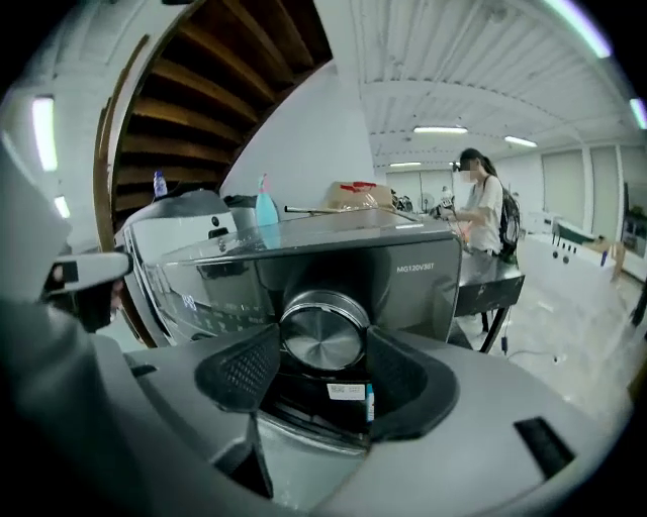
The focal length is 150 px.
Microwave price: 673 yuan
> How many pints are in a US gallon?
There are 8 pints in a US gallon.
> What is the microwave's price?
673 yuan
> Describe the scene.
A gripper's two black fingers are on either side of a round silver knob on a dark, glossy appliance. Behind it is a bright white room with a curved wooden staircase on the left. A person wearing a backpack stands on the right.
> Please tell me the depth of the spot at 435,323 as seen from the camera. No need to be exact. Say it as you would aloud.
one hundred millimetres
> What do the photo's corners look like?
Dark, from the fisheye lens
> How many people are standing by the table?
One
> Which would the camera see as farther away: the spot at 235,262 or the round silver dial at pixel 325,334?
the spot at 235,262
> How far do you reckon the round silver dial at pixel 325,334 is from the spot at 235,262? No need to be exact. Say it as you would aloud.
ninety-six millimetres
